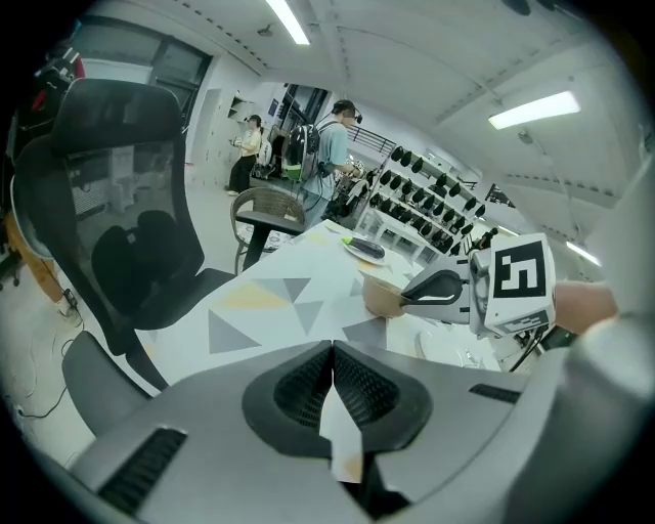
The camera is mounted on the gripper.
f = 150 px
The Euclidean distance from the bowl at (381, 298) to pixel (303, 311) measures 0.12 meters.
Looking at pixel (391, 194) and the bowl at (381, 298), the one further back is pixel (391, 194).
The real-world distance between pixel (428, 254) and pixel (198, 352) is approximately 3.77 meters.
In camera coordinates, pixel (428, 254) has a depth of 3.09 meters.
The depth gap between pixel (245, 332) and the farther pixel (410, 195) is 2.12 meters.
